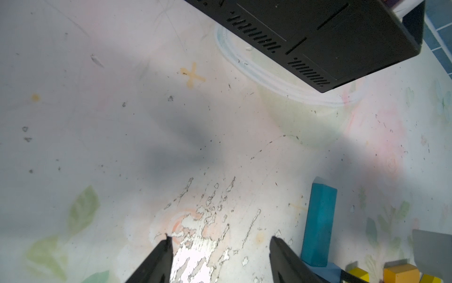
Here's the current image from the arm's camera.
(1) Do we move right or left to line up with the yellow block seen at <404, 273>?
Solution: Right.
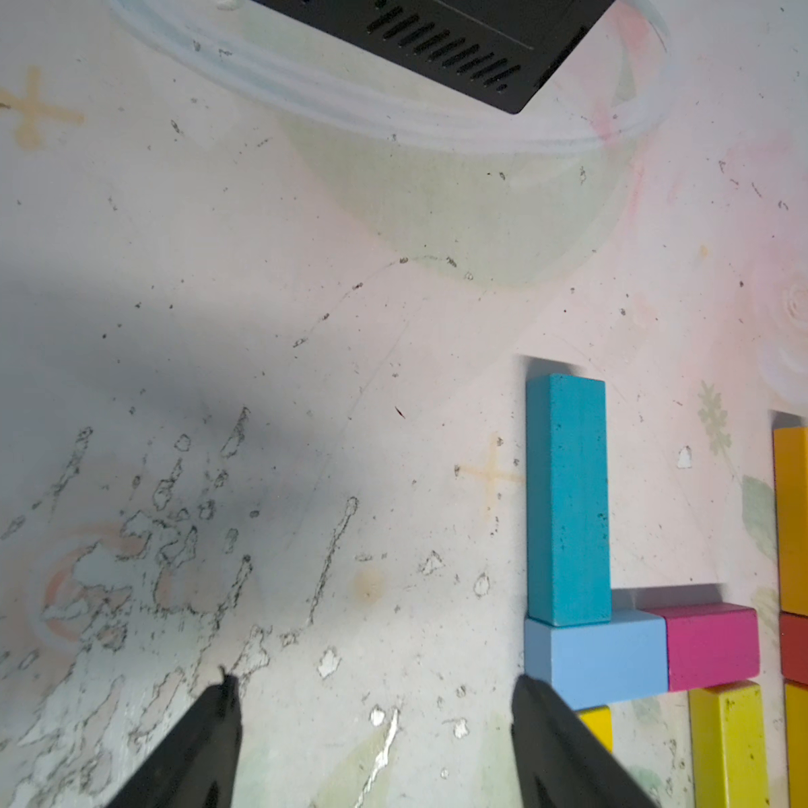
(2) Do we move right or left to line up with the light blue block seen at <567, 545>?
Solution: Right.
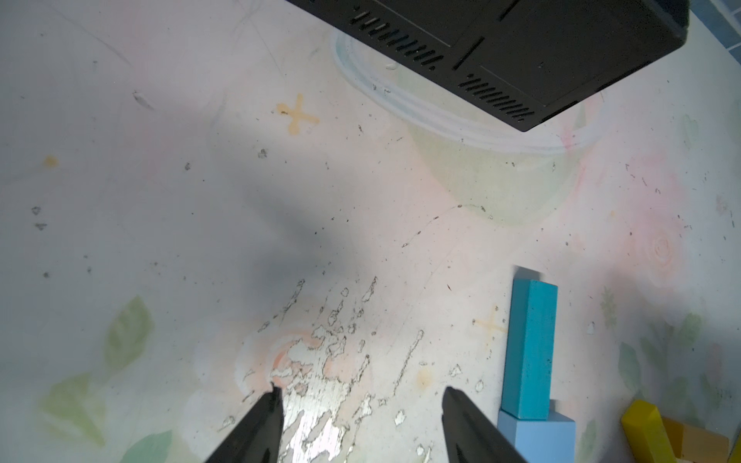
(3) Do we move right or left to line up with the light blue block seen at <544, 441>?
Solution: Right.
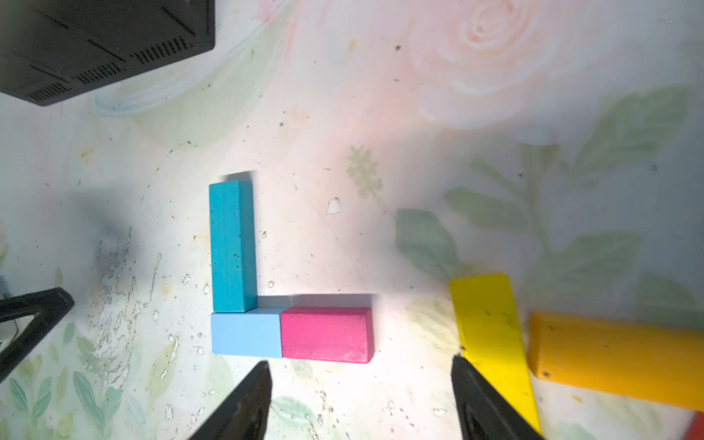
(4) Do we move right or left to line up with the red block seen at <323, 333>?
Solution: Left.
